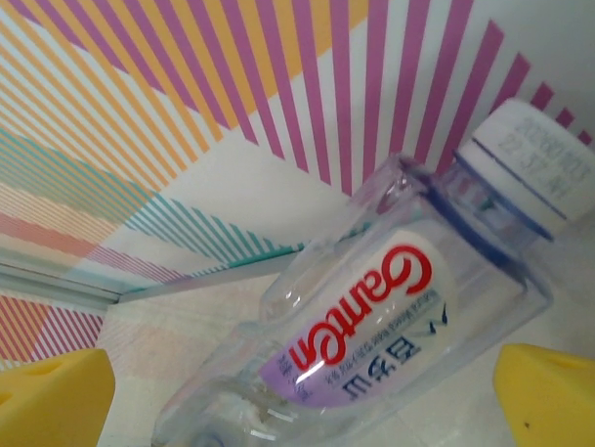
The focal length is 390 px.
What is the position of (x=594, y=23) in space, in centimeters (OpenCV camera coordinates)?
(6.1, -4.1, 7.8)

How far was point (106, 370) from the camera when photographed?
0.297ft

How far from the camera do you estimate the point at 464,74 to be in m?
0.096

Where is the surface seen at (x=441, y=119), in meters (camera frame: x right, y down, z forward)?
(0.042, -0.031, 0.113)

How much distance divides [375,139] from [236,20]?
58 millimetres

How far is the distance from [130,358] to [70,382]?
0.375 metres

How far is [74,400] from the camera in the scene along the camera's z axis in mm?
79

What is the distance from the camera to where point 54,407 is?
0.073 m

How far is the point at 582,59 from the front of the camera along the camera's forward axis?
8.6 centimetres

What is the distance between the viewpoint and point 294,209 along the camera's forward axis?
7.54 inches

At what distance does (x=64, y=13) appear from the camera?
4.01 inches

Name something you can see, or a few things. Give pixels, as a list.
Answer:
- clear plastic bottle [379,317]

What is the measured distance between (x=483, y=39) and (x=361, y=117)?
41 millimetres

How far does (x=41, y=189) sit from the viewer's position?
0.233 metres

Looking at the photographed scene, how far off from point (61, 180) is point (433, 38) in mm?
208

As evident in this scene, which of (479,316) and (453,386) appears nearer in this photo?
(479,316)

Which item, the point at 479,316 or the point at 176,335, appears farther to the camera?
the point at 176,335

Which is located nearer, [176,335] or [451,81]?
[451,81]
